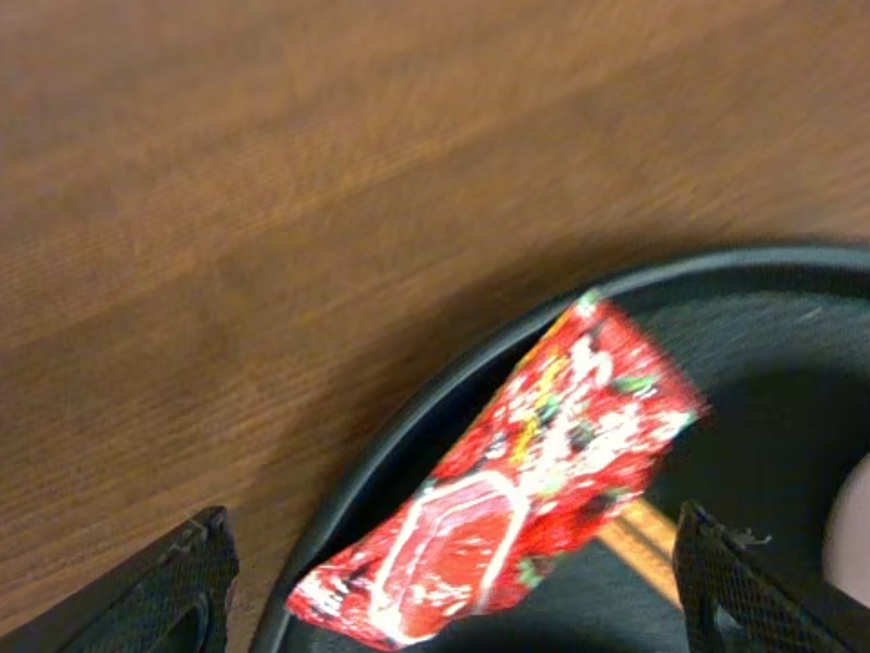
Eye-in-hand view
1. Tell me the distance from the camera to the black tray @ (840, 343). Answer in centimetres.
20.9
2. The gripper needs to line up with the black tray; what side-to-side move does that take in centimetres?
13.7 right
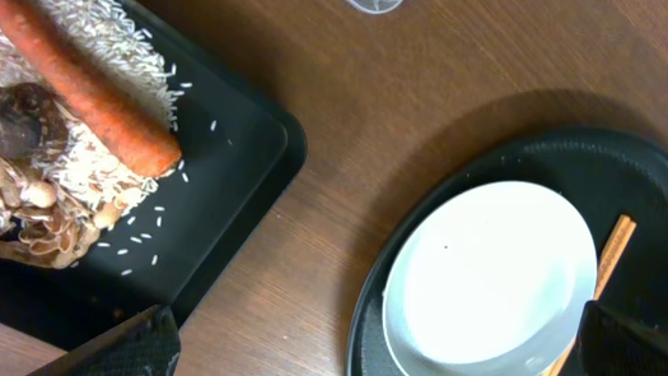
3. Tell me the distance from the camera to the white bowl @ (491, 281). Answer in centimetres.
34.3
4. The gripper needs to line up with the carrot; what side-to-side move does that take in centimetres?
13.3 left
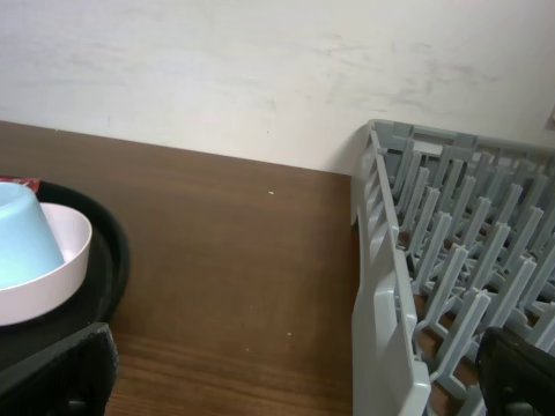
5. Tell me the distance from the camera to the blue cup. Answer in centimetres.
26.2
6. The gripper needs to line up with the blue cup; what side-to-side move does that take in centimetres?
20.5 left
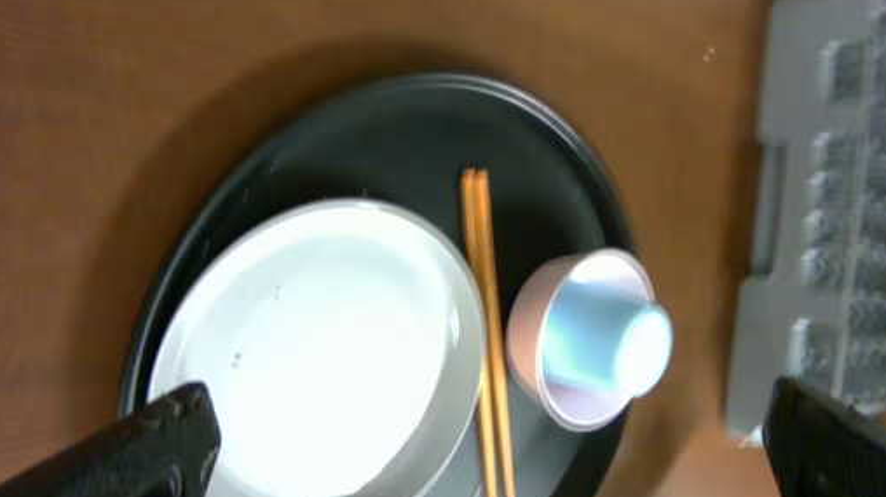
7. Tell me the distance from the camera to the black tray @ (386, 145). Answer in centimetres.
33.0
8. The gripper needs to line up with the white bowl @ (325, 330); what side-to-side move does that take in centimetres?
9.2 left
